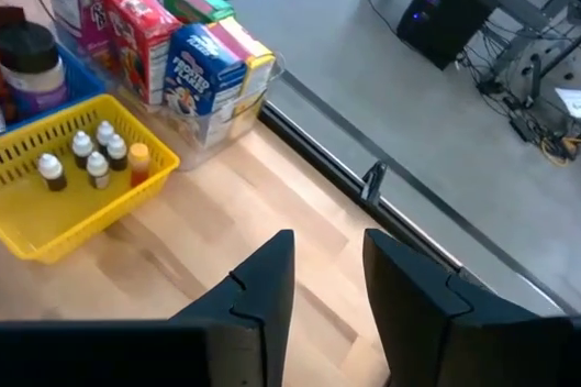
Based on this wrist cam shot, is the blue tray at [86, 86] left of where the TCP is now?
Yep
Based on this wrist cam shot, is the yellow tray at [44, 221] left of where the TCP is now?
Yep
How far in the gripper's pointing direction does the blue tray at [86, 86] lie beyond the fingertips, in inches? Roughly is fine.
About 11 in
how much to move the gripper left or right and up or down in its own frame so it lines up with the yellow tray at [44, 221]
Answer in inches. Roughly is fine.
Left: 10 in, down: 4 in
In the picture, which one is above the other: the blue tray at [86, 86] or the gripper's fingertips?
The blue tray at [86, 86]
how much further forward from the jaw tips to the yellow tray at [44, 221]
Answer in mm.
About 204 mm
